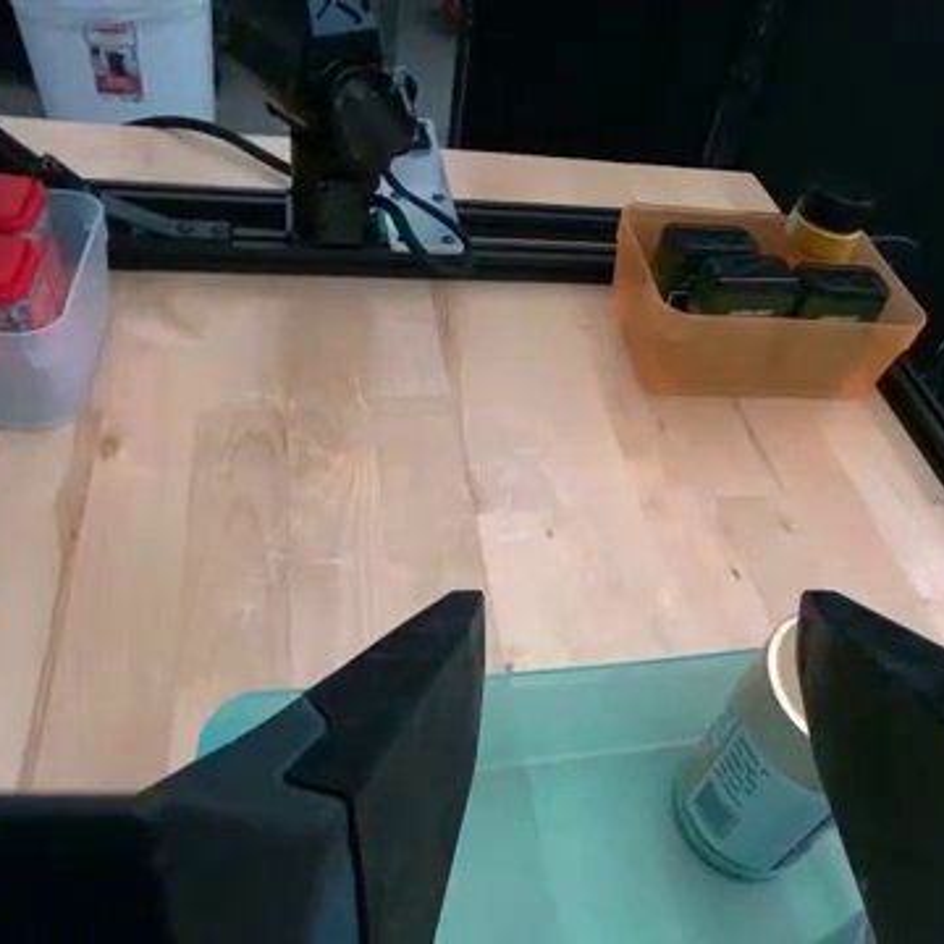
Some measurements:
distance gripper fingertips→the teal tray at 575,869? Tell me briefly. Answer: Distance from the claw tips to the teal tray at 575,869 is estimated at 0.261 meters.
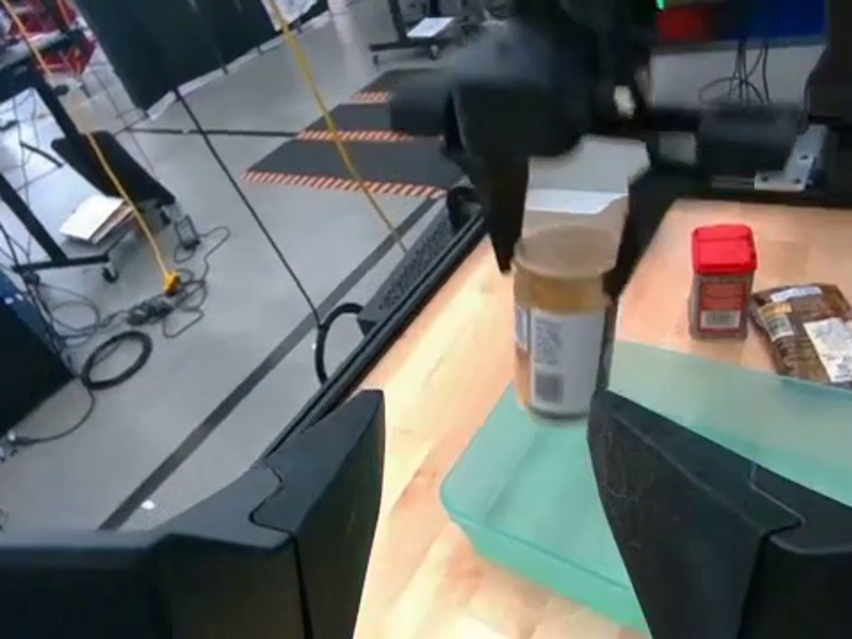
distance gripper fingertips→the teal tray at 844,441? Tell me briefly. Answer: Distance from the claw tips to the teal tray at 844,441 is estimated at 0.387 meters.
